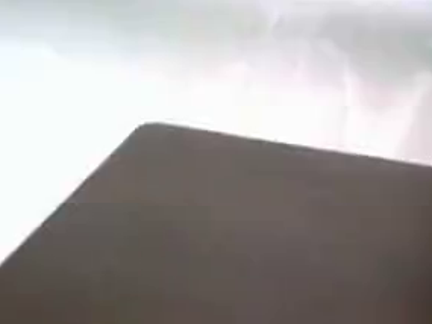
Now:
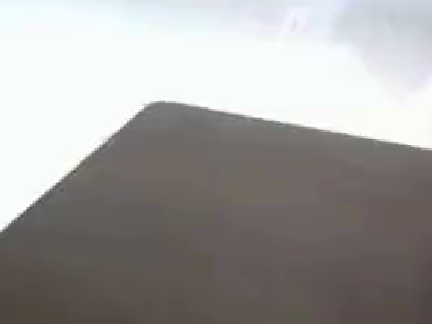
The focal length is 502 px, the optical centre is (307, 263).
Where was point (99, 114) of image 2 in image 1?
[94, 133]
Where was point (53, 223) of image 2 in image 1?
[67, 234]
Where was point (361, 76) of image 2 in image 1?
[329, 95]
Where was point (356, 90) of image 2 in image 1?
[325, 107]
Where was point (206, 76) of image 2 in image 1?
[191, 98]
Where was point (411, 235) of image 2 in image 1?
[362, 236]
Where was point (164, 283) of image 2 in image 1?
[159, 280]
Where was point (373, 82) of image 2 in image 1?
[340, 101]
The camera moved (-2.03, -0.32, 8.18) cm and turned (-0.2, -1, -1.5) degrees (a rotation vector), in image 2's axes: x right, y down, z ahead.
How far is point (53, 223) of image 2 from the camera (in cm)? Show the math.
Match in image 1: (67, 234)
Lens distortion: small
With the camera's turn undone = (67, 234) rotated by (0.2, 1, 1.5) degrees = (78, 226)
Shift in x = 78 − 53 = 25 px
Pixels from centre = 78 − 307 = -229 px
Depth = (focal length × move right − pixels from centre × move ahead) / shift = (502 × (-2.03) − (-229) × 8.18) / 25 = (-1019.06 − (-1873.22)) / 25 = 854.16 / 25 = 34.2 cm
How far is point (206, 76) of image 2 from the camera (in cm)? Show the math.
Match in image 1: (191, 98)
Lens distortion: small
With the camera's turn undone = (191, 98) rotated by (0.2, 1, 1.5) degrees = (204, 94)
Shift in y = 94 − 76 = 18 px
Pixels from centre = 94 − 263 = -169 px
Depth = (focal length × move down − pixels from centre × move ahead) / shift = (502 × (-0.32) − (-169) × 8.18) / 18 = (-160.64 − (-1382.42)) / 18 = 1221.78 / 18 = 67.9 cm
